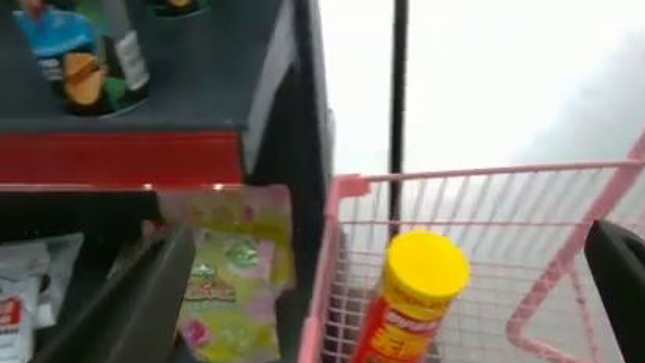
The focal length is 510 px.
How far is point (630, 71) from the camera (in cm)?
234.7
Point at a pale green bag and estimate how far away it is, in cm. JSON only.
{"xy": [225, 279], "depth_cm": 60.8}
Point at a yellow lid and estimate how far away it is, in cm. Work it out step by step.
Position in the image: (427, 265)
Endpoints: (388, 251), (467, 280)
Size in pixels = √((467 − 388)² + (280 − 251)²) = 84 px
Real size ≈ 6.7 cm
Depth = focal length × real size ÷ size in pixels = 510 × 6.7 ÷ 84 = 40.7 cm
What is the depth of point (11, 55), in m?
0.44
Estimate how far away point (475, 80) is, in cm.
226.2
